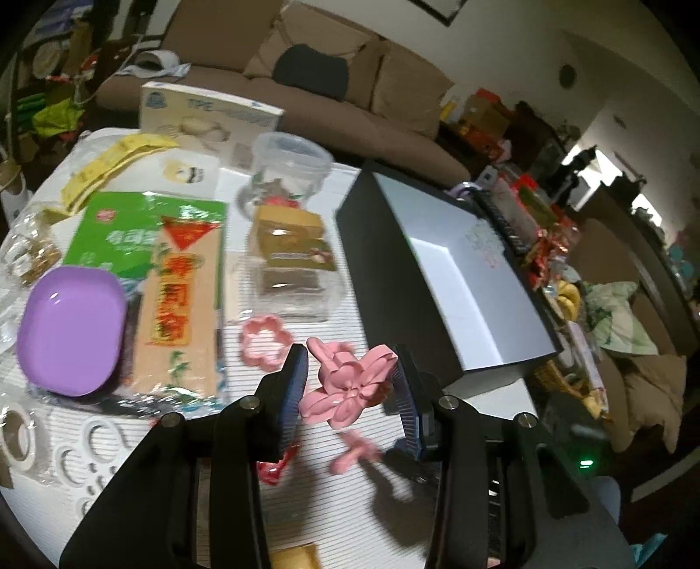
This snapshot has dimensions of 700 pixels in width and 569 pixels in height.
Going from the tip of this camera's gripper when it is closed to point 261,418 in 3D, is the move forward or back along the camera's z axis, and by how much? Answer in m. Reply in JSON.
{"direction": "back", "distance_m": 0.061}

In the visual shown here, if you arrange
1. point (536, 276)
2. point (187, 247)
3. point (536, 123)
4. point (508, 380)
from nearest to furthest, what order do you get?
1. point (187, 247)
2. point (508, 380)
3. point (536, 276)
4. point (536, 123)

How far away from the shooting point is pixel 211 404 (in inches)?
7.51

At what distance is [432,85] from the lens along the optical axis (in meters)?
1.319

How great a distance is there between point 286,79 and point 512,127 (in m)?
2.101

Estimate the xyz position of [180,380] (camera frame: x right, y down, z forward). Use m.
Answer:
(-0.141, 0.082, 0.186)

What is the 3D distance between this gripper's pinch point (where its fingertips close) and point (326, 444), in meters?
0.146

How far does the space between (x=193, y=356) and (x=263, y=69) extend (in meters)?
1.354

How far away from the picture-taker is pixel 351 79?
117.9 cm

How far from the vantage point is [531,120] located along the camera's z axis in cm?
175.3

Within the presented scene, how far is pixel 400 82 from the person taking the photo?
1.263 m

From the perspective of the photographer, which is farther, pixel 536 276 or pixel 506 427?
pixel 536 276

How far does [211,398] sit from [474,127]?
7.523ft

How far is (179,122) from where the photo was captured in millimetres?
325

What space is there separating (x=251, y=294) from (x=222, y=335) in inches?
2.47

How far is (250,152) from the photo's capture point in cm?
38.8

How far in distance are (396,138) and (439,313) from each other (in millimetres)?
1149

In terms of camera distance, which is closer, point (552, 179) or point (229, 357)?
point (229, 357)

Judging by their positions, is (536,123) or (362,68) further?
(536,123)

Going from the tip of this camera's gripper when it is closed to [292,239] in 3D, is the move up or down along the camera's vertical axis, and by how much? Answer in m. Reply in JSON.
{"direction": "up", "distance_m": 0.081}

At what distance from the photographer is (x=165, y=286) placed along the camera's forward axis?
226 mm

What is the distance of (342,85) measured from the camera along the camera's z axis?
3.696 ft

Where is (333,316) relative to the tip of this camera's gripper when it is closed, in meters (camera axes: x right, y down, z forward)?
(-0.017, 0.005, 0.190)

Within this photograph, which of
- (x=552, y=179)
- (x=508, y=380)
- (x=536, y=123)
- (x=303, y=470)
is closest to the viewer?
(x=303, y=470)

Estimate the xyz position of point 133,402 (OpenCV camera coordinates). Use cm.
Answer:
(-17.6, 9.8, 15.3)

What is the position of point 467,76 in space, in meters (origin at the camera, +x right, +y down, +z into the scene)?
(0.946, -1.636, 1.522)

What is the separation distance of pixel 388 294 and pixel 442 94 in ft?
5.775
